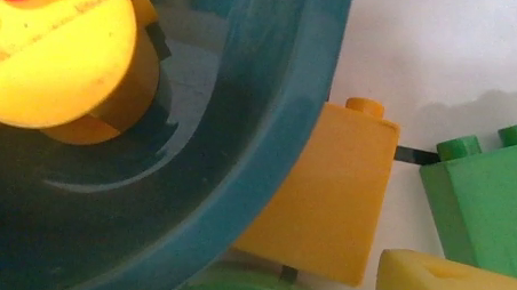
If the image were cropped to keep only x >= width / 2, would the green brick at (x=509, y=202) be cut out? No.
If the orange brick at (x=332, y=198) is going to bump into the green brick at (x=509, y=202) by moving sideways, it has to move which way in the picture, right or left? Right.
